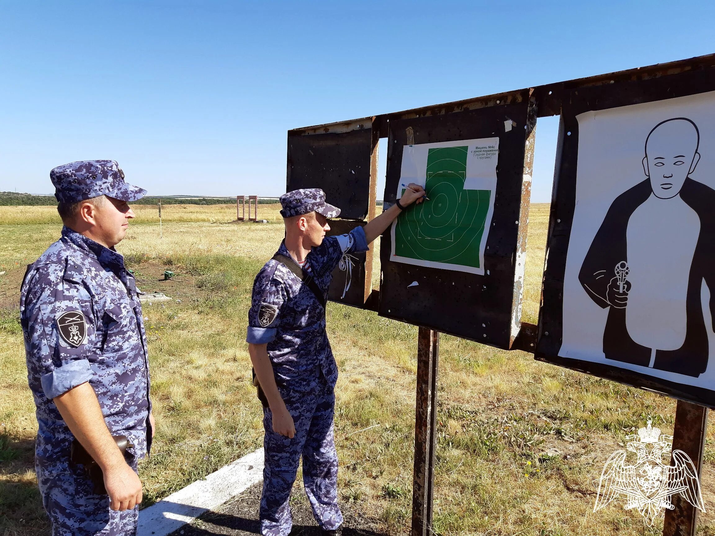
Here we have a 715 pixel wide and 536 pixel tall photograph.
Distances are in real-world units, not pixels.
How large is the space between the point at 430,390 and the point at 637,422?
2.96m

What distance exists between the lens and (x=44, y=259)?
1.79 m

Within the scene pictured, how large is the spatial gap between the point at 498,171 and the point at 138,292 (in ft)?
6.02

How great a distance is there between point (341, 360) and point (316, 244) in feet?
13.3

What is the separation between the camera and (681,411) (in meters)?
1.66

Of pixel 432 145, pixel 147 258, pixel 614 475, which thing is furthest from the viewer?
pixel 147 258

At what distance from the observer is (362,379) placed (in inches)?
227

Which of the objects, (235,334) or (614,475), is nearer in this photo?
(614,475)

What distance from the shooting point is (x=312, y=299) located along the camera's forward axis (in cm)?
257

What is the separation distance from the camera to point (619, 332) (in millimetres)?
1677

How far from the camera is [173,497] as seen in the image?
3354 millimetres

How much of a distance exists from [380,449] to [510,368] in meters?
2.71

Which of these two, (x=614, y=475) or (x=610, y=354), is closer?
(x=610, y=354)

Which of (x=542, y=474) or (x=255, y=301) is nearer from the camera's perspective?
(x=255, y=301)

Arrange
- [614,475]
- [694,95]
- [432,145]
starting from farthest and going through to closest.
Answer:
[614,475]
[432,145]
[694,95]

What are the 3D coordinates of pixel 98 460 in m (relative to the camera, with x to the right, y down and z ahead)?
(-1.00, 0.74, 1.71)

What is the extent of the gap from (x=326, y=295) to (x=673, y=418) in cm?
401

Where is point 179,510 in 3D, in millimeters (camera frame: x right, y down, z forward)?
(-1283, 1751, 3201)

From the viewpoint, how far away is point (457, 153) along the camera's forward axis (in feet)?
7.41

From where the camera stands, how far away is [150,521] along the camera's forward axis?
3064 mm

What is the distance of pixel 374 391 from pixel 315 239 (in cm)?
317

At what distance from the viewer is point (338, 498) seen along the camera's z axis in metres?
3.36

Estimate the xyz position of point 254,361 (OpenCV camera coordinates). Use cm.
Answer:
(-56, 51, 240)
